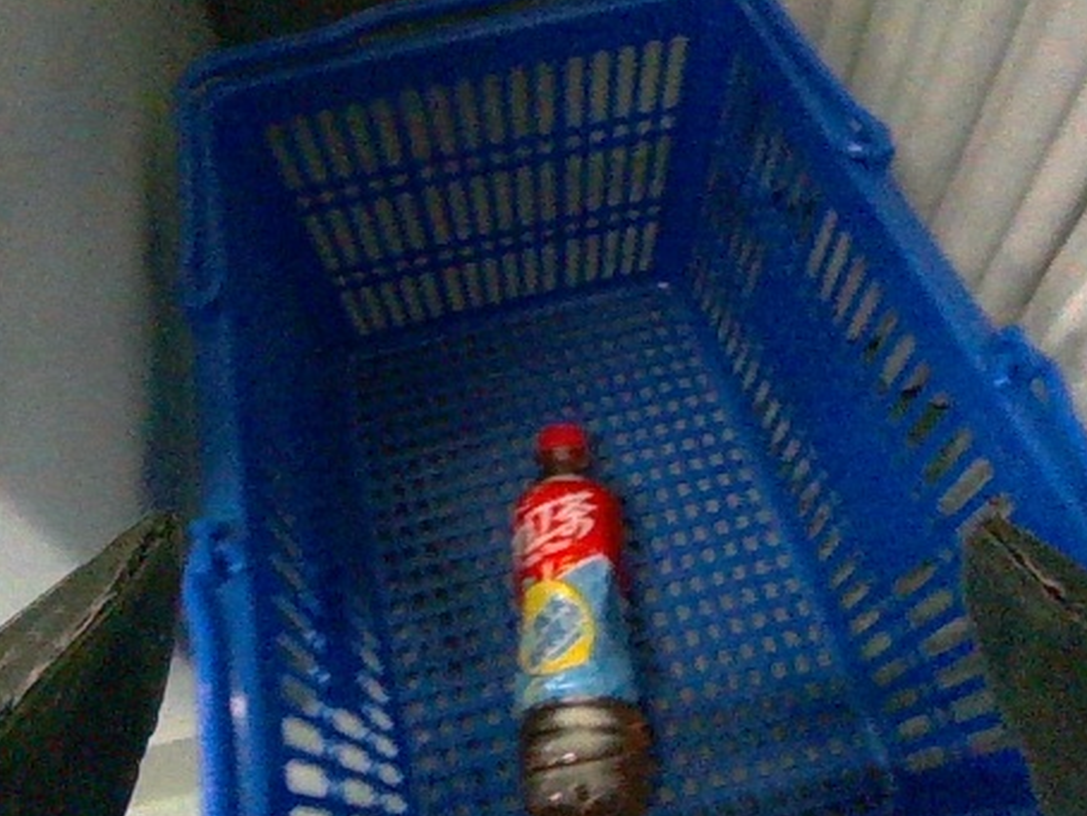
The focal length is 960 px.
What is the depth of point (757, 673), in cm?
54.3
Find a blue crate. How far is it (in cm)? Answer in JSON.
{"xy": [494, 211], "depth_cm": 61.8}
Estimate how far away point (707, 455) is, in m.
0.625
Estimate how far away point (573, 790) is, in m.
0.485
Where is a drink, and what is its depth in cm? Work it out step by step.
Pixel: (585, 733)
Endpoints: (521, 628), (626, 623)
Size in pixels = sqrt((626 - 521)^2 + (628 - 623)^2) = 105 px
Physical size: about 5.8 cm
Depth = focal length * physical size / size in pixels = 960 * 5.8 / 105 = 53.0 cm
